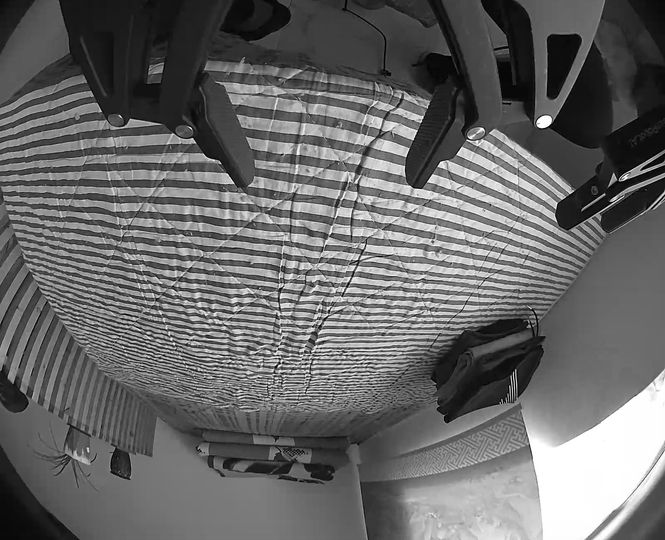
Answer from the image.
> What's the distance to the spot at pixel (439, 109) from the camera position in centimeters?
7.2 cm.
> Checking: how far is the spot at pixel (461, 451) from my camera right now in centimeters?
66.6 cm.
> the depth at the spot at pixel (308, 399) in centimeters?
67.6 cm.
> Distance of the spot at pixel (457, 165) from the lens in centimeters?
25.8 cm.
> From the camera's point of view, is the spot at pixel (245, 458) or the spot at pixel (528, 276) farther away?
The spot at pixel (245, 458).
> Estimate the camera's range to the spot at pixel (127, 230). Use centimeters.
25.9 cm.
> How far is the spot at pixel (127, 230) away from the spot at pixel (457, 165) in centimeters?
42.2 cm.
